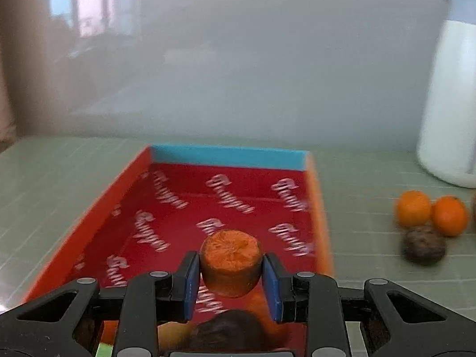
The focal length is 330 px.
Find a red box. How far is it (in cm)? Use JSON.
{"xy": [161, 193], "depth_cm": 36.4}
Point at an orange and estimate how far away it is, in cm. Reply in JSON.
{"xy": [231, 264], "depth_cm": 12.5}
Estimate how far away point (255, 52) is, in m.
0.47
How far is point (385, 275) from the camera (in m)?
0.25
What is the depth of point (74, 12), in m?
0.48
